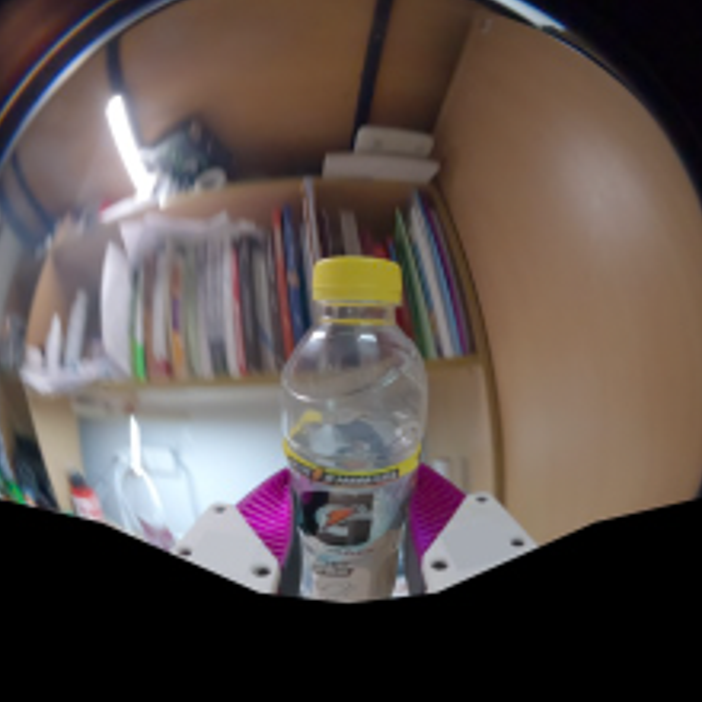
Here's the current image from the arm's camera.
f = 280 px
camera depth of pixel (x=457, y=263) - 0.44 m.
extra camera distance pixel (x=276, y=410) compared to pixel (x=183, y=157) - 0.33 m.
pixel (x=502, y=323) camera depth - 0.38 m.
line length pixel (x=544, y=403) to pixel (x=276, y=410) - 0.63 m.
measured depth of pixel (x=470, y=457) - 0.43 m.
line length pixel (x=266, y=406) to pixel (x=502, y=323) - 0.60 m.
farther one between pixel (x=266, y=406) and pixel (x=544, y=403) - Pixel (x=266, y=406).
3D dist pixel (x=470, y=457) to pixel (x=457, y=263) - 0.34 m.
